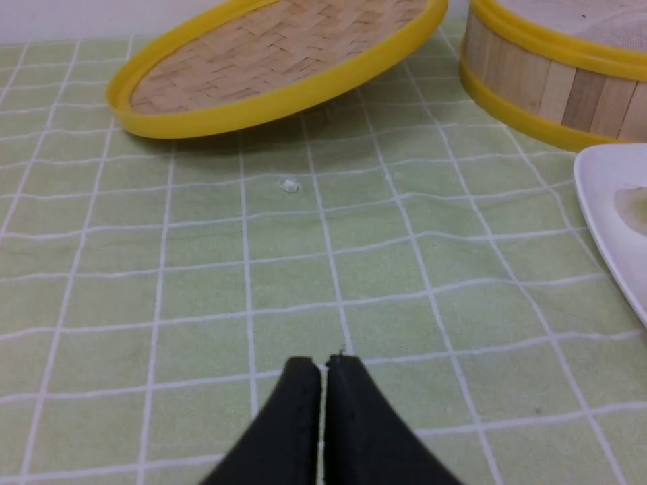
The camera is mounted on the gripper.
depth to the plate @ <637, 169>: 37 centimetres.
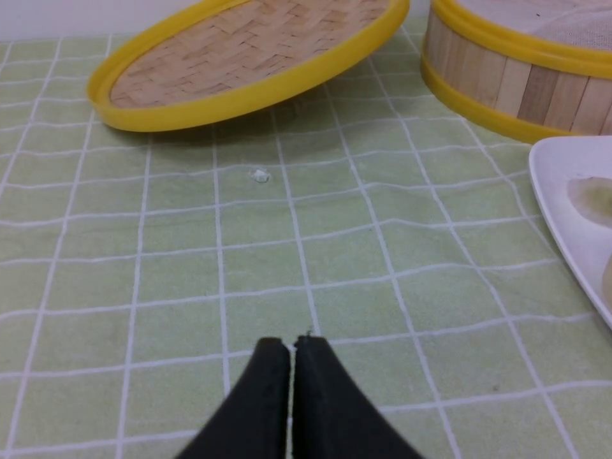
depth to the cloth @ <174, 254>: 33 centimetres.
